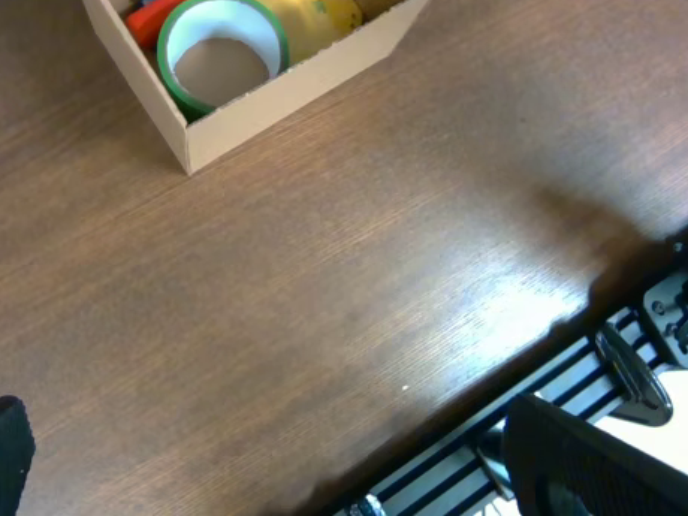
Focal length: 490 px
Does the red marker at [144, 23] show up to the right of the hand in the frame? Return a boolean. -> false
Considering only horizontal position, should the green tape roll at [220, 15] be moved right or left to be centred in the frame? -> right
